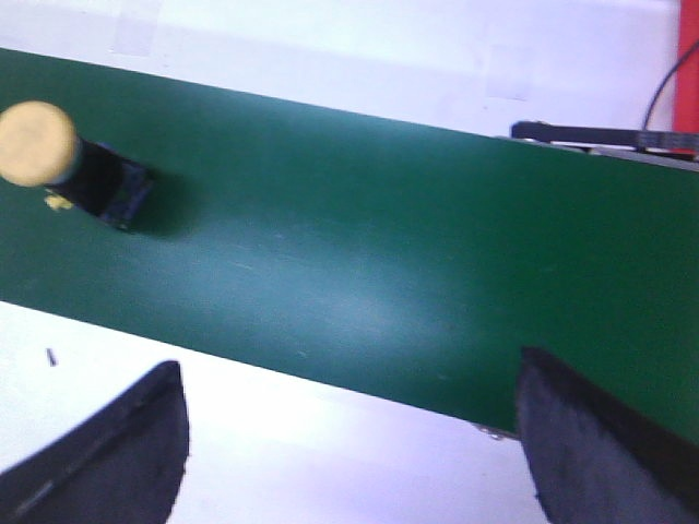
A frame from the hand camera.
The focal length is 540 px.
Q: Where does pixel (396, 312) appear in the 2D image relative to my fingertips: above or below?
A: above
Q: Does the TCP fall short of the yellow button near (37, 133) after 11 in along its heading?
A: nope
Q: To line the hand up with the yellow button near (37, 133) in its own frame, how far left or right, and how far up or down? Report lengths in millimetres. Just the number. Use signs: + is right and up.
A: -131, 37
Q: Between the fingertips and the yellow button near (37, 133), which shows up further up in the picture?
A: the yellow button near (37, 133)
